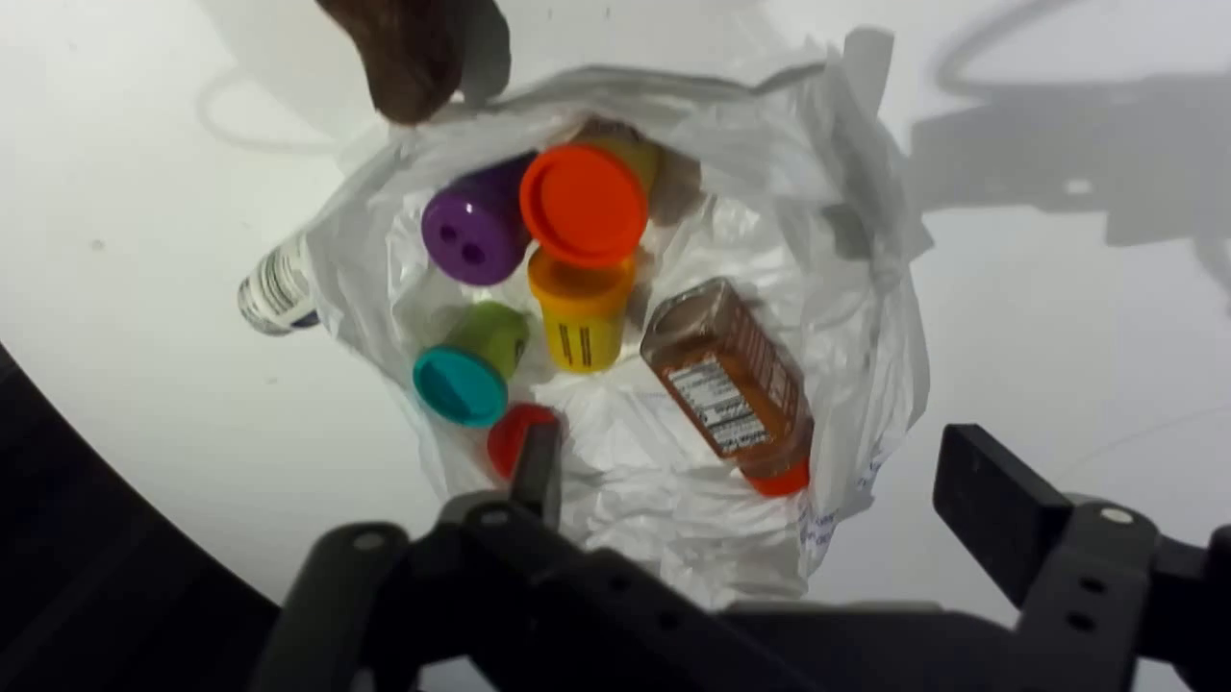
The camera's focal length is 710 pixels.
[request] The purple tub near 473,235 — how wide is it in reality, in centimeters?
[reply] Approx. 4.3 cm.
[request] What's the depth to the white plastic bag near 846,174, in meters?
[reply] Approx. 0.263 m.
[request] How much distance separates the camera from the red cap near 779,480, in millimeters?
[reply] Approx. 356 mm.
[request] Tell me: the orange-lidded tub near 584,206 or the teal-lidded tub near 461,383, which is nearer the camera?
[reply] The orange-lidded tub.
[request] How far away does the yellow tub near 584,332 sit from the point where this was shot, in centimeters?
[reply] Approx. 33.4 cm.
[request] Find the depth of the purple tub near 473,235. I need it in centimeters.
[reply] Approx. 29.6 cm.
